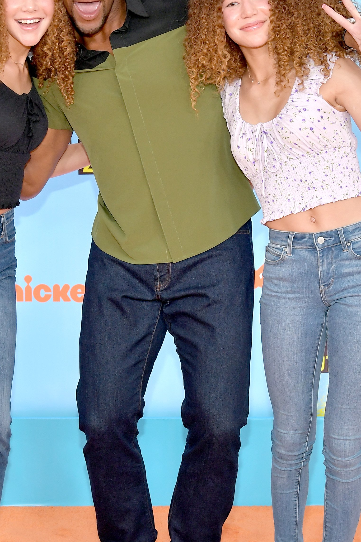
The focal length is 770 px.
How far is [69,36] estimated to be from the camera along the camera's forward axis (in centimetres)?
200

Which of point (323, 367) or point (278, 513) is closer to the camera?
point (278, 513)

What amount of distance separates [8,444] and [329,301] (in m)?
0.95

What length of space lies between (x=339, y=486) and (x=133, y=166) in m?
0.96

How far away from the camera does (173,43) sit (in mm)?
2026

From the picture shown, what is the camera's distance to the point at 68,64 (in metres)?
2.01

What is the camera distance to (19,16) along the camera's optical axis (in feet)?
6.23

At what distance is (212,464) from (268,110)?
94 cm

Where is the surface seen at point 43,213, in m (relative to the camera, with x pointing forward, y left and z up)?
(3.07, 0.55, 0.23)

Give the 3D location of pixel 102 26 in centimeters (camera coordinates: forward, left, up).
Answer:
(203, 21, 66)

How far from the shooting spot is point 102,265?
211cm

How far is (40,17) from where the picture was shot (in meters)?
1.92

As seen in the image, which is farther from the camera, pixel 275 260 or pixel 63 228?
pixel 63 228

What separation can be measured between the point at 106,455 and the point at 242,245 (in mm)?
689

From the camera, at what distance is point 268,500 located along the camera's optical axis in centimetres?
292

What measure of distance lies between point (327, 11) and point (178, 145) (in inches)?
19.9

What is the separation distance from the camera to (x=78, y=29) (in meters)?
2.04

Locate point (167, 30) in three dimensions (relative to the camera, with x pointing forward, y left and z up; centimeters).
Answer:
(204, 4, 65)

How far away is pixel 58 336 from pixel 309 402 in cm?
146

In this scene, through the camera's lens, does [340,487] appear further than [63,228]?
No

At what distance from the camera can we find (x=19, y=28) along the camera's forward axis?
1909 millimetres

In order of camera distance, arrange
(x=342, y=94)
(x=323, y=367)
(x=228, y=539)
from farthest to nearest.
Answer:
(x=323, y=367) > (x=228, y=539) > (x=342, y=94)

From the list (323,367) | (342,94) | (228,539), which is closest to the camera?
(342,94)
